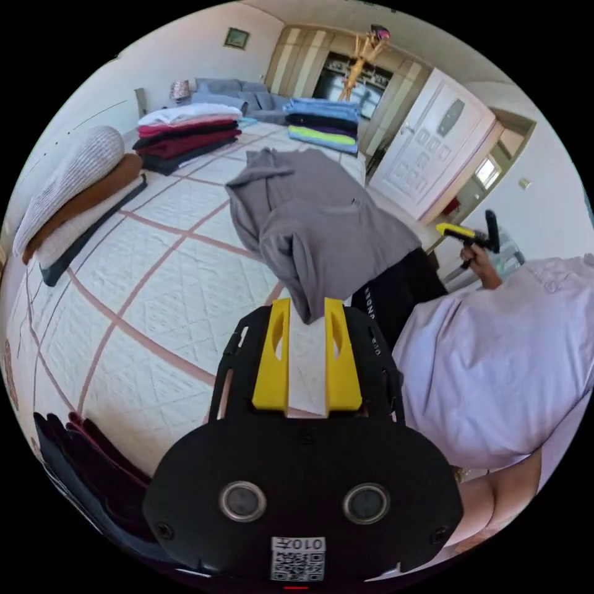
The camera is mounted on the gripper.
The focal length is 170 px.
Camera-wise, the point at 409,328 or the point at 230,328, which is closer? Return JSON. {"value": "point at 230,328"}
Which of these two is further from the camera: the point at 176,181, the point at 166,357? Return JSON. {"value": "point at 176,181"}
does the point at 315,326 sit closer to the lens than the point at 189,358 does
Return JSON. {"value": false}
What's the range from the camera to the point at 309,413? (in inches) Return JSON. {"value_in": 8.0}
